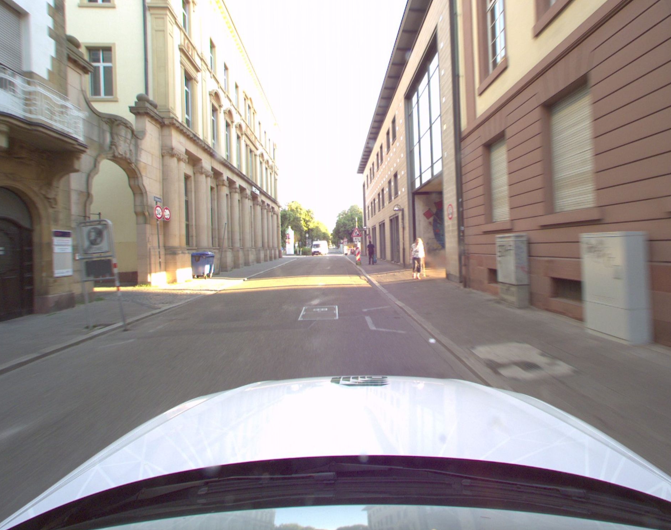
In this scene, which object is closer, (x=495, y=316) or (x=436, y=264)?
(x=495, y=316)

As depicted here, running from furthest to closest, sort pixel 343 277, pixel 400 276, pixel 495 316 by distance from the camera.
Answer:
pixel 343 277 > pixel 400 276 > pixel 495 316

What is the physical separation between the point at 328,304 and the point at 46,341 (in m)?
5.64

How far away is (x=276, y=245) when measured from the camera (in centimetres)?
4308

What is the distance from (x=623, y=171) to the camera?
184 inches

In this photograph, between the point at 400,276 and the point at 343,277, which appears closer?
the point at 400,276

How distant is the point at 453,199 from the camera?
38.5ft

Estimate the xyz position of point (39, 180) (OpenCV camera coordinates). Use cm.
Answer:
(-716, -204, 878)

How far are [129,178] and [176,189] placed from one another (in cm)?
198

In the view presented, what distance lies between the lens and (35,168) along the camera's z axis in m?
8.70

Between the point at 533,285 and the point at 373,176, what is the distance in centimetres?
2942

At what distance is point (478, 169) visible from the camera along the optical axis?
9.55 m

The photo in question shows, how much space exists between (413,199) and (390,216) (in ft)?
21.1

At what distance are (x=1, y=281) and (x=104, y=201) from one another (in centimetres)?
851

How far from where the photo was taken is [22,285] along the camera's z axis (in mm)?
8748

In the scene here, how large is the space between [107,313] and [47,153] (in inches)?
165

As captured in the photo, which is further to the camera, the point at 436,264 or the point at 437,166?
the point at 436,264

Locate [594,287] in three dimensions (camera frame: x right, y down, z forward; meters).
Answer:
(3.79, 0.32, 4.91)

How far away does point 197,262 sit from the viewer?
58.5 feet

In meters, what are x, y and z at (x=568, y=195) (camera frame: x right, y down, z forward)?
(4.36, -1.27, 6.18)

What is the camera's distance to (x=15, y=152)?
8.05 metres

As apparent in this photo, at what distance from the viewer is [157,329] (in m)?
7.45

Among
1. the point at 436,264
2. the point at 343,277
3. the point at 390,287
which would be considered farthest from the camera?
the point at 436,264
